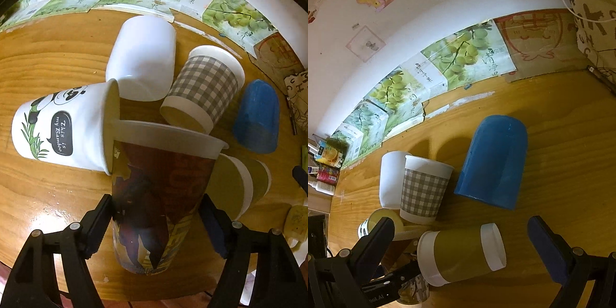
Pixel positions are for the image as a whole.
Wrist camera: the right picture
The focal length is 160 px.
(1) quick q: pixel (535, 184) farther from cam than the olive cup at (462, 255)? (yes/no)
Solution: Yes.
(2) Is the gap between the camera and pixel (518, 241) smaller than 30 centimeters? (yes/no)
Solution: Yes.
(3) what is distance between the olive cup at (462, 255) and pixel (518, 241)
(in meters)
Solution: 0.073 meters.
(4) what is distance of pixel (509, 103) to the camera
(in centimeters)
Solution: 24.1 centimeters.
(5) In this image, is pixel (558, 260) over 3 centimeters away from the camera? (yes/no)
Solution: Yes.
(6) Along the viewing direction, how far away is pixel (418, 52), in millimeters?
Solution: 269 millimeters.
